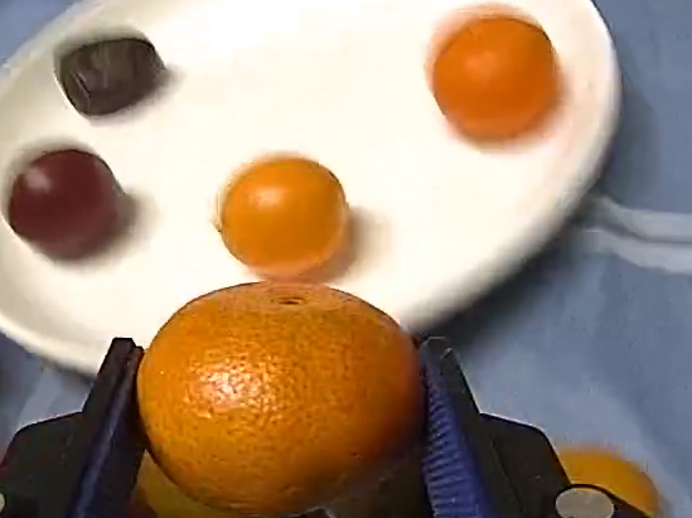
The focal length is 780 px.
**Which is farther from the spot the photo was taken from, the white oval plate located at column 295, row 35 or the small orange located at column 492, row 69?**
The white oval plate is more distant.

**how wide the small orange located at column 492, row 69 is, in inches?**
1.7 inches or so.

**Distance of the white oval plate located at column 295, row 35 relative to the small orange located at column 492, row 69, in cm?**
About 12.5 centimetres, straight-line.

